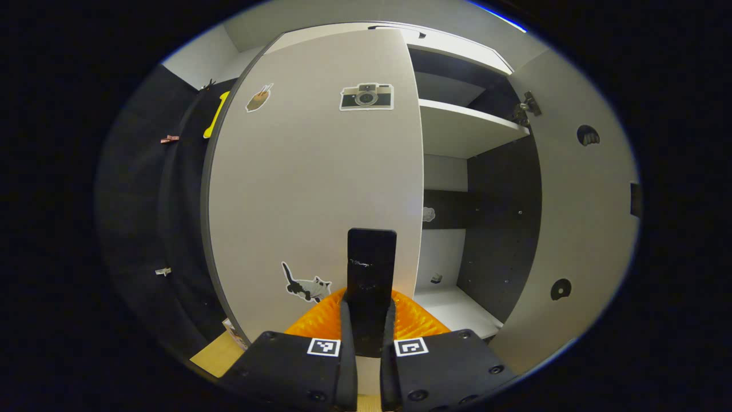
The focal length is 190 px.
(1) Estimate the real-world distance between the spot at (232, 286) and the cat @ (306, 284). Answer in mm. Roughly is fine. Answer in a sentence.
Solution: In the real scene, the spot at (232, 286) and the cat @ (306, 284) are separated by 125 mm, point to point.
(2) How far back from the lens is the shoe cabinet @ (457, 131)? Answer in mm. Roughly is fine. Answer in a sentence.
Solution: Looking through the camera, the shoe cabinet @ (457, 131) is about 299 mm away.
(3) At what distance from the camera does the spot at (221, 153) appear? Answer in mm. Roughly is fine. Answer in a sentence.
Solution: Seen from the camera, the spot at (221, 153) lies at a depth of 173 mm.
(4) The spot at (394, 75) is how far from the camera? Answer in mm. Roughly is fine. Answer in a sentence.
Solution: The spot at (394, 75) lies at roughly 173 mm from the camera.
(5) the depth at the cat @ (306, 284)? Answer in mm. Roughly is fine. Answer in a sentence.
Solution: From where the picture was taken, the cat @ (306, 284) is about 171 mm away.
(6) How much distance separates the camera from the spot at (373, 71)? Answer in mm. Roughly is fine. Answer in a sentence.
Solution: The distance from the camera to the spot at (373, 71) is 174 mm.
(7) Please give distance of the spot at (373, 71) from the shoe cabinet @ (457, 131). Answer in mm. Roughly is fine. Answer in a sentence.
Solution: The actual distance between the spot at (373, 71) and the shoe cabinet @ (457, 131) is close to 215 mm.
